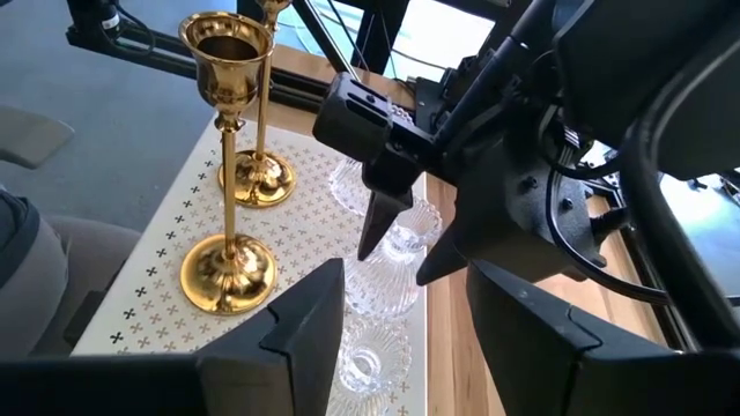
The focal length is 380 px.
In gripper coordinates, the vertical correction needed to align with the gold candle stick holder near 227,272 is 7.9 cm down.
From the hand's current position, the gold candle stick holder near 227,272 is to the left.
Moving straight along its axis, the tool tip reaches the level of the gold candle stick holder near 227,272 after 13.7 cm.
